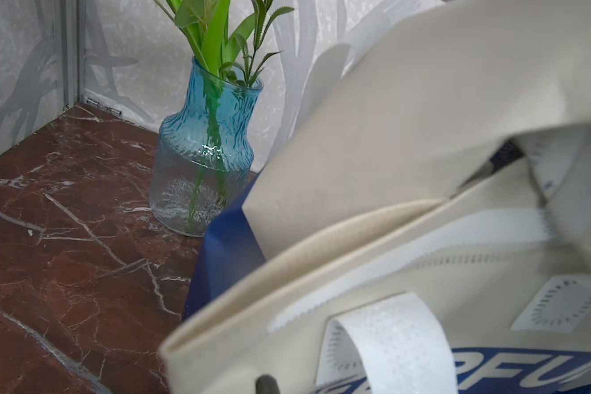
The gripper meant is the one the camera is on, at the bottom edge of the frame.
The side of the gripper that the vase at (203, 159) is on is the left.
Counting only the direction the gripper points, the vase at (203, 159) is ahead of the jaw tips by 11.1 inches.
